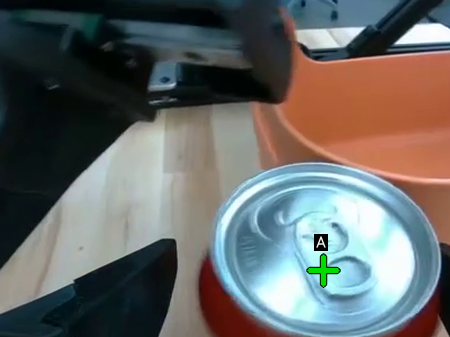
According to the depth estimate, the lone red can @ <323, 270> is 3.3 inches from the camera.
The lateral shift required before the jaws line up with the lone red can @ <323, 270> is 0.1 inches right.
